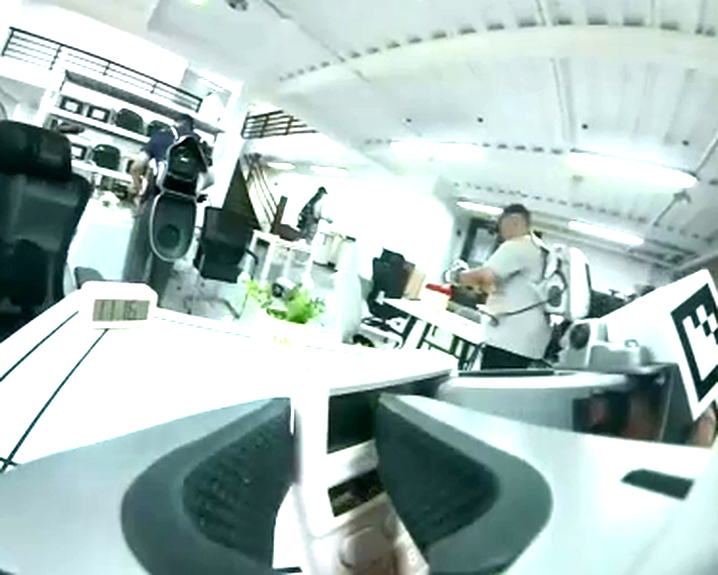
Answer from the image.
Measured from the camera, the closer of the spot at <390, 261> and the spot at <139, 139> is the spot at <139, 139>.
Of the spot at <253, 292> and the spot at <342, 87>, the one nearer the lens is the spot at <253, 292>.
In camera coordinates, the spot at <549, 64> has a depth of 1.8 m.
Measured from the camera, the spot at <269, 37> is 2.4 m away.
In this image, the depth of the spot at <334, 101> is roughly 3.6 m.
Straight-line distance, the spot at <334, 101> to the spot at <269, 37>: 1.4 m.
